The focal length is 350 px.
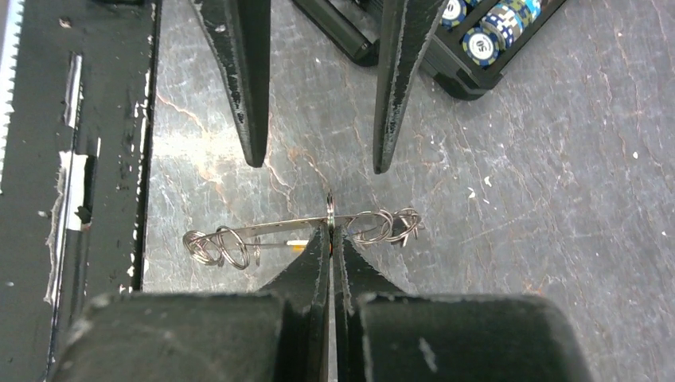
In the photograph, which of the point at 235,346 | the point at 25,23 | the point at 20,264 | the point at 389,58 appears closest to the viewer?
the point at 235,346

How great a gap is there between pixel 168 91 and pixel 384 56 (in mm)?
295

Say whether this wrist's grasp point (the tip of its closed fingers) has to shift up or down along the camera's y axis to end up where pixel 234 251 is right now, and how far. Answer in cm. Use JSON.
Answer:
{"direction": "down", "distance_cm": 4.0}

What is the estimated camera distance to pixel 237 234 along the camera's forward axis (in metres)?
0.329

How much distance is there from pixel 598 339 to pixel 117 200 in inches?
20.46

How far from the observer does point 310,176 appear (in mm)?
349

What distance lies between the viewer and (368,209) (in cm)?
35.4

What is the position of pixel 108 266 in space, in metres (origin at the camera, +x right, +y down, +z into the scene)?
(-0.205, 0.067, 0.309)

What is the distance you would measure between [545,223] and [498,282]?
3.51 inches

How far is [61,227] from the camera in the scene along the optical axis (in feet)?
1.000

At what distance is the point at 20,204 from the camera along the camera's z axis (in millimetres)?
302

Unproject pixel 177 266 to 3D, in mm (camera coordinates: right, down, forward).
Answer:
(-148, 69, 319)

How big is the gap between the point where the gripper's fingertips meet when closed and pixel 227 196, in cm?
21.2

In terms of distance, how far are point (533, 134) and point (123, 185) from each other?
439mm

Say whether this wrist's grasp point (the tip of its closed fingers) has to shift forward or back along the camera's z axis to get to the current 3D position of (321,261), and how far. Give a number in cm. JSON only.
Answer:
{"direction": "back", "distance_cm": 4.8}

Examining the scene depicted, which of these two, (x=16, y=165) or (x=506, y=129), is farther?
(x=506, y=129)

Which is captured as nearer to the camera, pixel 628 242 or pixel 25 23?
pixel 25 23

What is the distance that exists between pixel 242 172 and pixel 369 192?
0.426 feet

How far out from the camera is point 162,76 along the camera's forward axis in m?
0.339

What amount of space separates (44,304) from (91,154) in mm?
136

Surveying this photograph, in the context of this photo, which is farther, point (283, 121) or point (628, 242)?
point (628, 242)

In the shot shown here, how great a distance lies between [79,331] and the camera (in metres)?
0.032

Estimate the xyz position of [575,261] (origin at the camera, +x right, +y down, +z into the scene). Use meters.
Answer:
(0.270, 0.078, 0.383)

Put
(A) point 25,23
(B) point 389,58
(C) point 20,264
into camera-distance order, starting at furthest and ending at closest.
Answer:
1. (A) point 25,23
2. (C) point 20,264
3. (B) point 389,58

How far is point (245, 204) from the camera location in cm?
33.5

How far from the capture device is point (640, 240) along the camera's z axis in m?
0.400

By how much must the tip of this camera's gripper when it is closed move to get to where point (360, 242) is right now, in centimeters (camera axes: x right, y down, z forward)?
(2.6, 3.4, 19.7)
